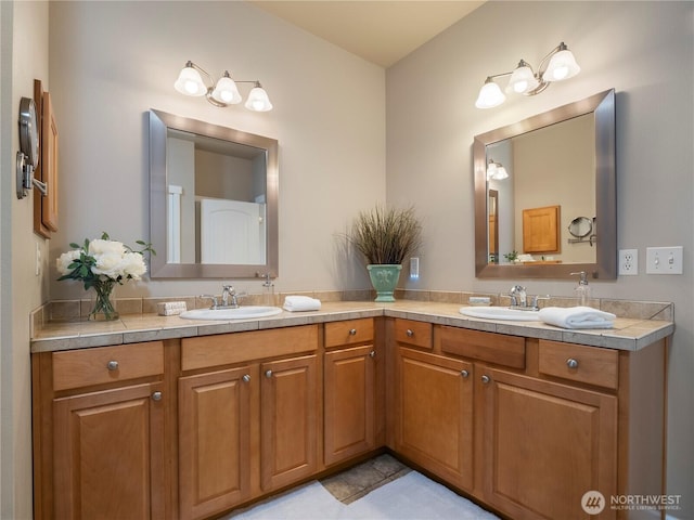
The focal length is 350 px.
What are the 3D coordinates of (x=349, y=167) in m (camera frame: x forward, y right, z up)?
(2.55, 0.02, 0.67)

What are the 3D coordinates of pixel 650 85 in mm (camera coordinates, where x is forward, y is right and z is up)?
(1467, 1265, 731)

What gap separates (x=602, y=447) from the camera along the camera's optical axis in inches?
44.9

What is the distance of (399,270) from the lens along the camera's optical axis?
7.70ft

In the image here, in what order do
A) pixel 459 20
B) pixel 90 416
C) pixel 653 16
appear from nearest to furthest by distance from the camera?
1. pixel 90 416
2. pixel 653 16
3. pixel 459 20

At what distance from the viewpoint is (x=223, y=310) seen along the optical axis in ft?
5.96

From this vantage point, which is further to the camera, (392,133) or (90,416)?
(392,133)

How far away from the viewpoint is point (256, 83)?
202 cm

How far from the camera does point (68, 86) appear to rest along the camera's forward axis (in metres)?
1.60

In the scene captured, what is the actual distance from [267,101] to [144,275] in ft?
3.82

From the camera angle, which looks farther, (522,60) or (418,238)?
(418,238)

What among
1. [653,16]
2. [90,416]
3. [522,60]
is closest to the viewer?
[90,416]

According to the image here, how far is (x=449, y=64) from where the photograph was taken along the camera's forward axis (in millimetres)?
2305

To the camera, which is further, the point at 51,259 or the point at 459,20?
the point at 459,20

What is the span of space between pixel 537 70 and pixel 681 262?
1153 mm

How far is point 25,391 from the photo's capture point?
1.00 m

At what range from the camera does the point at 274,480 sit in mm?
1563

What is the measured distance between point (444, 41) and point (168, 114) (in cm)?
179

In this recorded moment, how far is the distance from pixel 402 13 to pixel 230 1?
3.38ft

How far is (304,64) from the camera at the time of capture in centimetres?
234

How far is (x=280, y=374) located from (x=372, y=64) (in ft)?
7.69

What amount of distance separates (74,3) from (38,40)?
1.58 ft

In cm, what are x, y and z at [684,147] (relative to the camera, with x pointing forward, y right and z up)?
(138, 132, 44)
